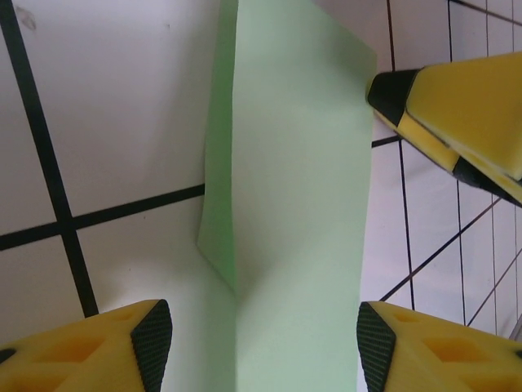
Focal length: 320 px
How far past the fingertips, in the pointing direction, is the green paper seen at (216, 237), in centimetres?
3.6 centimetres

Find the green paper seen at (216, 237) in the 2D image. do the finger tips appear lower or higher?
lower

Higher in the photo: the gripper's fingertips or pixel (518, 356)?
the gripper's fingertips

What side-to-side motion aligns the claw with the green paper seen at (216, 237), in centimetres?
1.8 centimetres to the left

